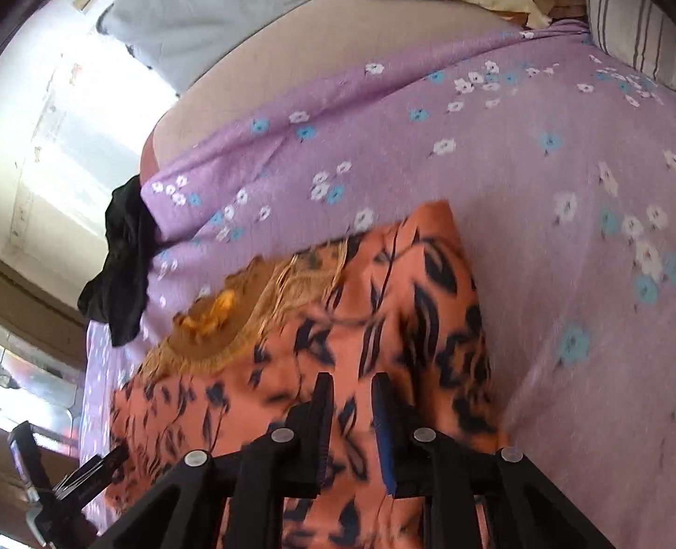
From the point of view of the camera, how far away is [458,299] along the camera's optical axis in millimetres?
122

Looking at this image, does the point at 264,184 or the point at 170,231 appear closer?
the point at 264,184

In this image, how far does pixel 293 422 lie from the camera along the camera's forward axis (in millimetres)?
84

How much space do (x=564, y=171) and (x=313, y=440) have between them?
0.725ft

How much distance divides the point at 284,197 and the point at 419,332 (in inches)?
9.59

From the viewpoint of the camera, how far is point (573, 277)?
11.7cm

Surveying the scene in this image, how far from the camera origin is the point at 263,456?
63 millimetres

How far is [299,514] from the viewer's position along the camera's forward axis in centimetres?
11.3

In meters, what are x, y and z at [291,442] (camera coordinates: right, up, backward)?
(-0.014, -0.047, -0.070)

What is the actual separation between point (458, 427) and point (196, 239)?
15.82 inches

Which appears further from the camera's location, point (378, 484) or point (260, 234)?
point (260, 234)

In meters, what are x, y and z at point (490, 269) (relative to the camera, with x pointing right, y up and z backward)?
(0.088, 0.005, -0.150)

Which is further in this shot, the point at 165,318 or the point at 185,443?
the point at 165,318

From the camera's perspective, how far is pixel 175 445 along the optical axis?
0.183 meters

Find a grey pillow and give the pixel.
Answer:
(194, 18)

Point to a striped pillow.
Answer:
(641,32)

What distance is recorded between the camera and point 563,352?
0.341ft

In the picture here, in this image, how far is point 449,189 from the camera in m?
0.197

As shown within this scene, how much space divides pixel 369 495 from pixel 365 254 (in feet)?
0.474
